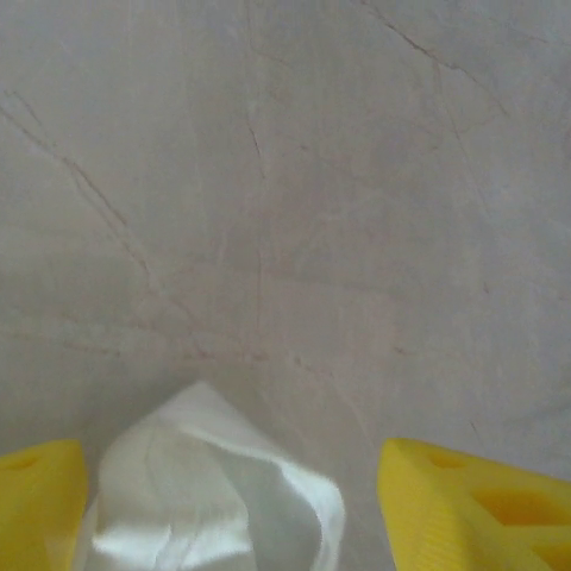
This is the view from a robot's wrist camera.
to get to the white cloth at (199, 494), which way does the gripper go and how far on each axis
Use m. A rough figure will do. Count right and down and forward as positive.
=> (-0.01, 0.02, 0.01)
